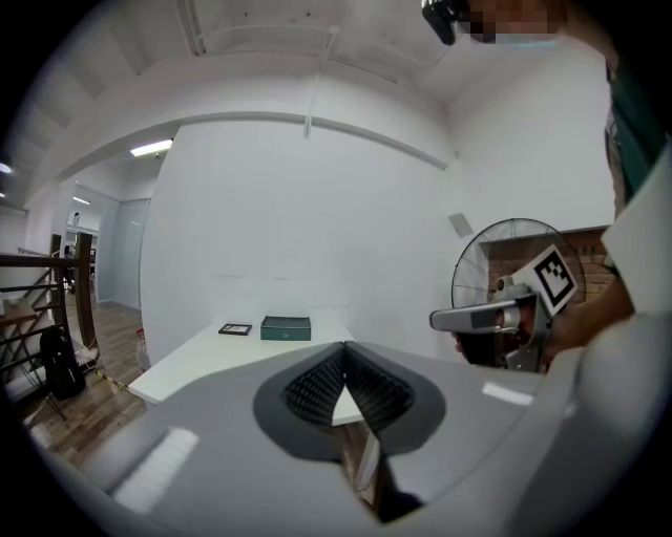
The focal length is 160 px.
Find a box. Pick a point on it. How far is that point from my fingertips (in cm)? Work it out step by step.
Where the fingertips would meet: pixel (348, 339), depth ~ 11.0 cm
Box: pixel (285, 329), depth ~ 68.7 cm
Forward = object depth - fingertip depth = 68.7 - 11.0 = 57.7 cm
Right of the fingertips ~ -25.3 cm
Down from the fingertips ~ 23.8 cm
Straight-line distance = sqrt(forward**2 + right**2 + down**2) = sqrt(57.7**2 + (-25.3)**2 + 23.8**2) = 67.3 cm
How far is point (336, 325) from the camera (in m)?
0.884
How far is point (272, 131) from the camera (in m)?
0.801
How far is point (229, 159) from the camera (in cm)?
73.7
